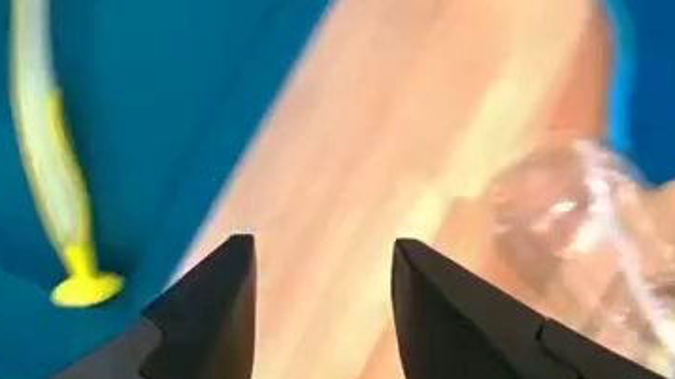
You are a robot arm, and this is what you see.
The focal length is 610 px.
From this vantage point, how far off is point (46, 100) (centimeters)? I'd estimate 24 cm.
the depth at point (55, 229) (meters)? It's roughly 0.25 m from the lens.
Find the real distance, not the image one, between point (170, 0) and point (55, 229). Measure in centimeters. That's roughly 11 cm.
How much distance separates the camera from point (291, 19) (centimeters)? Approximately 26 cm.
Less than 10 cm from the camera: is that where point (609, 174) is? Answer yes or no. No.
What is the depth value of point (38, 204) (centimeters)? Depth: 26 cm.
